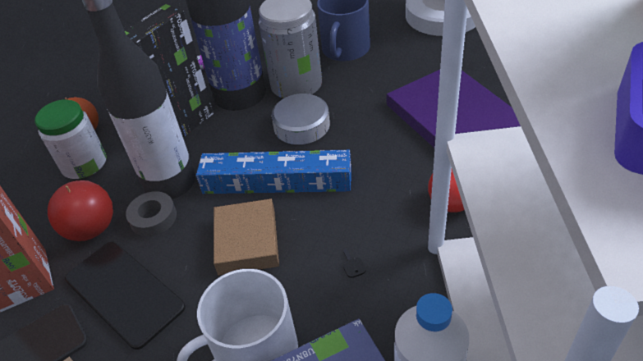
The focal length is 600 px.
### Estimate the distance that separates the mug near (344, 27) and the can near (300, 119).
Roughly 19.9 centimeters

### Checking: how far is the mug near (344, 27) from my camera right now?
Roughly 97.4 centimeters

### I'm wondering how far point (605, 148) is from the bottle near (430, 347).
Roughly 25.3 centimeters

### what is distance of the bottle near (430, 347) to the camera
Roughly 51.7 centimeters

### How far does point (420, 12) sit from point (641, 325)?
Roughly 71.6 centimeters

